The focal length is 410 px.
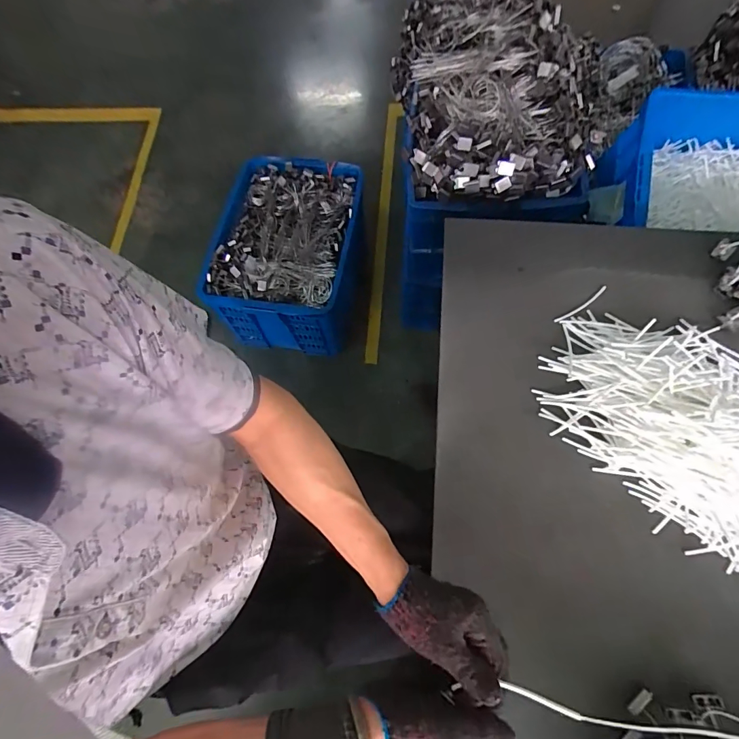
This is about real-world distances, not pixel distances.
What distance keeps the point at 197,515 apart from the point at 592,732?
20.63 inches

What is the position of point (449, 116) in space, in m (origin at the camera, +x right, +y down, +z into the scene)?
(0.201, -0.635, 1.026)

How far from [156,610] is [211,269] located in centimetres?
118.0

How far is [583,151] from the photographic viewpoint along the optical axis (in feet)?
3.129

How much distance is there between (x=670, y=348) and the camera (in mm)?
627

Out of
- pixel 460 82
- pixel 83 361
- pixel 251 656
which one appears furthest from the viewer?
pixel 460 82

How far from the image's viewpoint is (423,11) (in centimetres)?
129.9

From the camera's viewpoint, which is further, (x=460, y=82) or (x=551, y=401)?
(x=460, y=82)

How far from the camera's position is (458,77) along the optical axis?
0.961 metres

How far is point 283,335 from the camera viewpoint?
4.858ft

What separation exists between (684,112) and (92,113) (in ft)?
8.653

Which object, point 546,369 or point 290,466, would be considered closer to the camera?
point 290,466

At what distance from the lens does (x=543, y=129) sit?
0.993 meters

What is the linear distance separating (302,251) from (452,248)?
800 mm

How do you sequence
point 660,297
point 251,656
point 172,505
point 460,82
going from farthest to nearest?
point 460,82 > point 660,297 > point 251,656 > point 172,505

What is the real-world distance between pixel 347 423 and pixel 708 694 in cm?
120.4

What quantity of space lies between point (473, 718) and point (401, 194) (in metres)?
1.552

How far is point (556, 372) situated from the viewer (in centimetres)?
66.5

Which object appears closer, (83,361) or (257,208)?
(83,361)

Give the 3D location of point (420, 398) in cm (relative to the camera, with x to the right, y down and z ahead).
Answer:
(18.5, 10.5, 148.8)

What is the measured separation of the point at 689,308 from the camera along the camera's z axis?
27.86 inches

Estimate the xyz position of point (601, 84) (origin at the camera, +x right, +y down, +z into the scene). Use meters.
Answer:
(0.810, -0.994, 1.427)

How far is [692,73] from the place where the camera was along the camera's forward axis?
153.2 centimetres
